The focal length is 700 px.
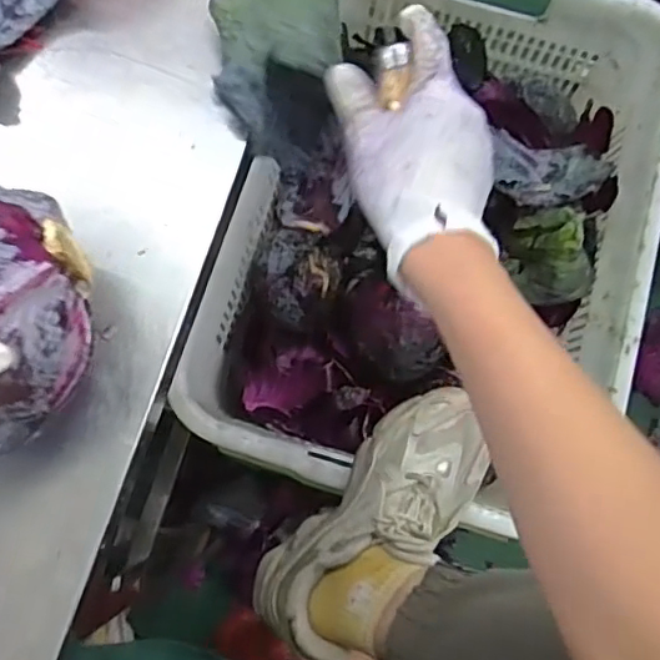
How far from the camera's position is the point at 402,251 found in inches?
12.41

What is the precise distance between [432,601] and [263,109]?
1.090ft

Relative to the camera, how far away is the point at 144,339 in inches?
16.02

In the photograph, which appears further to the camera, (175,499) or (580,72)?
(175,499)

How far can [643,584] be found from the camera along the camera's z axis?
252 mm

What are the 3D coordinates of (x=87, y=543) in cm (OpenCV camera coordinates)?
(-13.4, 11.8, 38.3)

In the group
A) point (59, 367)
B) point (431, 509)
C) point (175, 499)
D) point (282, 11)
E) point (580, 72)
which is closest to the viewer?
point (59, 367)

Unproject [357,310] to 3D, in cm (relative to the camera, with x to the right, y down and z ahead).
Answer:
(3.0, -2.3, 78.1)

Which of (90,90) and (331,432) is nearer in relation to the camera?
(90,90)

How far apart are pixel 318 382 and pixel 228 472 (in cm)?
37.6

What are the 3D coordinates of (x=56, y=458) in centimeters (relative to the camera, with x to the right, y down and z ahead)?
(-15.6, 7.3, 39.3)

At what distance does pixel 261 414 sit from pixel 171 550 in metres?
0.352

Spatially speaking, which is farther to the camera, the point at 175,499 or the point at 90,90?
the point at 175,499

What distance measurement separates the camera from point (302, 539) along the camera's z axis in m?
0.599

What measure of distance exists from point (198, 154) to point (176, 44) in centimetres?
7.6

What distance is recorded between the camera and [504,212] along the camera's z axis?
2.407 ft

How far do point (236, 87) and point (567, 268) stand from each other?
16.72 inches

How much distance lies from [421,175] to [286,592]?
386 millimetres

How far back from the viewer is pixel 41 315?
1.005ft

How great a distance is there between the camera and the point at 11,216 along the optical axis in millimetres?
315

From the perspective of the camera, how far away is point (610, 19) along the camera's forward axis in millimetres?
691

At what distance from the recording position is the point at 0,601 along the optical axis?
0.377m

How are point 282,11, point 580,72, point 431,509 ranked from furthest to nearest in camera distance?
point 580,72
point 431,509
point 282,11
